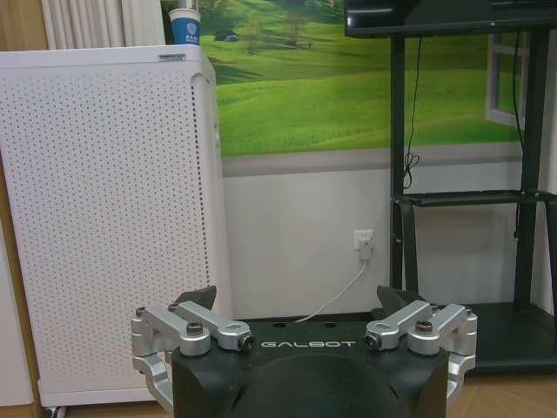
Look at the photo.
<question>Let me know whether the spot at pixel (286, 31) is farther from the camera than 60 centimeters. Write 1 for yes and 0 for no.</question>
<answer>1</answer>
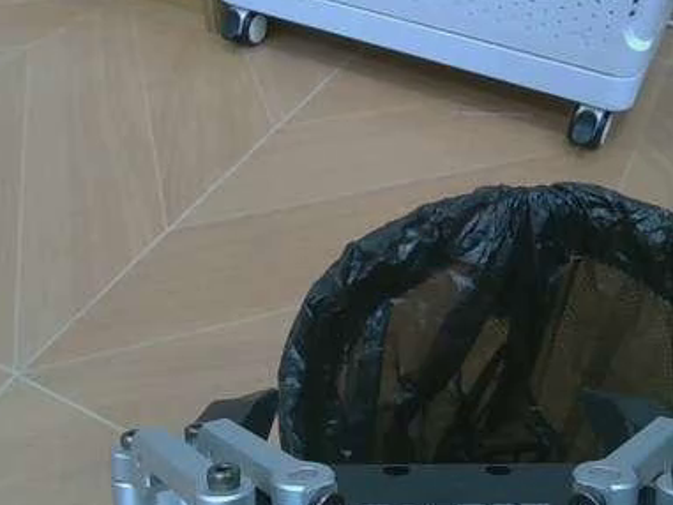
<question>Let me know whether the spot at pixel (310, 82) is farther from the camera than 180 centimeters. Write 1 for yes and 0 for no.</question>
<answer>0</answer>
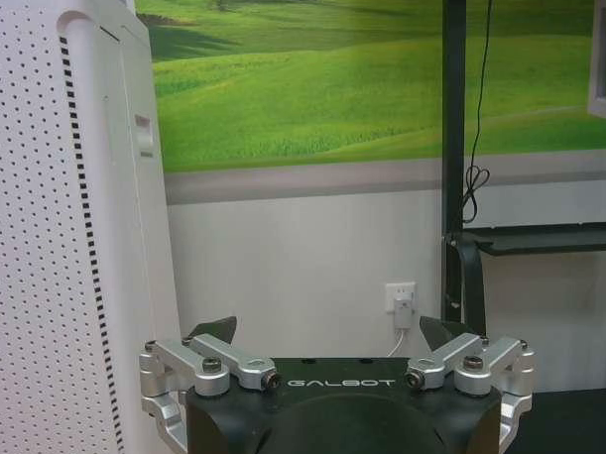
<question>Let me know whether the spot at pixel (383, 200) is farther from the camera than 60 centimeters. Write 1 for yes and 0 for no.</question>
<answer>1</answer>
